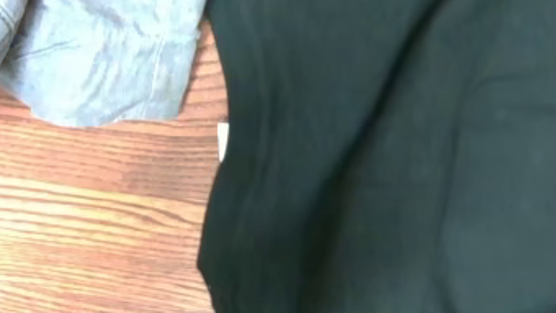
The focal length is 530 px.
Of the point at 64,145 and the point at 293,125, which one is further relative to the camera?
the point at 64,145

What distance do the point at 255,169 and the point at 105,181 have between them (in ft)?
0.319

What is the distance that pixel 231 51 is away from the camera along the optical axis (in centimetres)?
33.6

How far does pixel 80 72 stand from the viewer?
28.2 cm

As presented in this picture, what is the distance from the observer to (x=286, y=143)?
1.106 ft

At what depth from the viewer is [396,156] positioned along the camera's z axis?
0.326 m

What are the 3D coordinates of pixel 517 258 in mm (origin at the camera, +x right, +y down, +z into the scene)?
(153, 65, 321)

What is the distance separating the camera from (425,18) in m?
0.315

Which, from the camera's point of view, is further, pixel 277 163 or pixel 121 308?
pixel 121 308

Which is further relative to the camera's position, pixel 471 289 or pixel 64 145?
pixel 64 145

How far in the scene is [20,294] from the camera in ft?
1.246

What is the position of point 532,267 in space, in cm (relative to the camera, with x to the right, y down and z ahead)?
(16.3, 7.2, 32.0)

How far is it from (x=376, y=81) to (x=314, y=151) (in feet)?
0.192

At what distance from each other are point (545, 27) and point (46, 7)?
0.887 ft

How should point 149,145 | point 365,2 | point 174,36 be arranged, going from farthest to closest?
point 149,145, point 365,2, point 174,36

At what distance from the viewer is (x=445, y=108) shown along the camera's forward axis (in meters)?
0.318

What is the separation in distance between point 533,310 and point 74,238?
0.993 feet

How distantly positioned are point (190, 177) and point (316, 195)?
0.265ft

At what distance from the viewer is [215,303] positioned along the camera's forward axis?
0.357 m

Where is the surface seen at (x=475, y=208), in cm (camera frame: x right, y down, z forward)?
(12.5, 3.3, 32.2)

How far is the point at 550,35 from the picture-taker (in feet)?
0.990

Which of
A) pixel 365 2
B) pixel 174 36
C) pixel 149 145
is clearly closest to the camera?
pixel 174 36

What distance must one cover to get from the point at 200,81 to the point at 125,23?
7.1 centimetres
